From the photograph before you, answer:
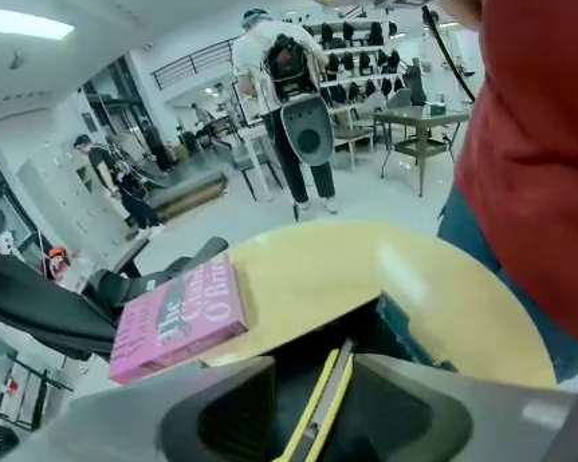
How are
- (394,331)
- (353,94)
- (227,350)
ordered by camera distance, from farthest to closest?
1. (353,94)
2. (227,350)
3. (394,331)

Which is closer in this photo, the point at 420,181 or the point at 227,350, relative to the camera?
the point at 227,350

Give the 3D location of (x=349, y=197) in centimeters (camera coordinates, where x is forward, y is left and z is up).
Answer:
(183.3, -55.8, 32.0)

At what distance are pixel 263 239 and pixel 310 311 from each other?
20.8 cm

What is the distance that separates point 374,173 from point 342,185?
40.6 centimetres

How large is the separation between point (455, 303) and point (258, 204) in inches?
89.07

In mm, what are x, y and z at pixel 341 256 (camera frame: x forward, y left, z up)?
(322, -86, -41)

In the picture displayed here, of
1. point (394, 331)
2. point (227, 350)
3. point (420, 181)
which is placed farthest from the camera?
point (420, 181)

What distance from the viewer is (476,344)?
0.501 ft

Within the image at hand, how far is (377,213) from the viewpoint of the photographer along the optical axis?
60.71 inches

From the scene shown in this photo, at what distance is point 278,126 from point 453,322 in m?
1.603

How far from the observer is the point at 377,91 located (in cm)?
237.3

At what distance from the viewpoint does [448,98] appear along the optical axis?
121.6 centimetres

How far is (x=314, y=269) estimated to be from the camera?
1.032ft

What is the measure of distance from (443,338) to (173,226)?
10.203 feet

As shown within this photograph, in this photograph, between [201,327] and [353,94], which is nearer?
[201,327]

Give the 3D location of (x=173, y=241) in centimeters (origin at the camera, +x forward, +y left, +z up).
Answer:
(233.8, 141.7, -10.8)

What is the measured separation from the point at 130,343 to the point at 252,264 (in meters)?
0.254

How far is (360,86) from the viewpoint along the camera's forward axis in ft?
8.370

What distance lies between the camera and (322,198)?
5.907 ft

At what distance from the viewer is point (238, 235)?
77.96 inches

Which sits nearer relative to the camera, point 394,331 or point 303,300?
point 394,331

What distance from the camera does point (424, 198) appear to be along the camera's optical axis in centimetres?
149.9
